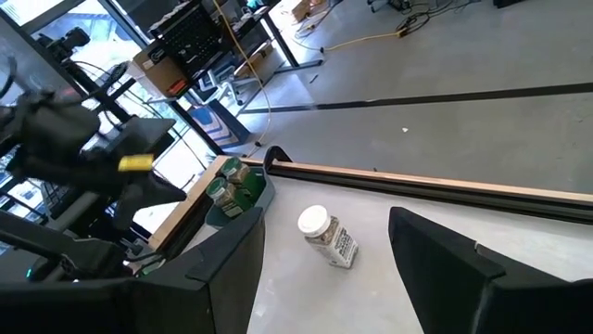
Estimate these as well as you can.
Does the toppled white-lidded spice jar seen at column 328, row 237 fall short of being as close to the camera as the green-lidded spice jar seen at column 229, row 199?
No
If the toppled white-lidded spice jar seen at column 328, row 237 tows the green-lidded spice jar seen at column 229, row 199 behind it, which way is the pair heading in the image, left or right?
Right
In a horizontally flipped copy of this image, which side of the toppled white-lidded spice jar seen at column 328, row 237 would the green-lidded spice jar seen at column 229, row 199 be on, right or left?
Right
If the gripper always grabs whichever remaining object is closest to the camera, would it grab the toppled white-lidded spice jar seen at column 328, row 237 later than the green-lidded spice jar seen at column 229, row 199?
No
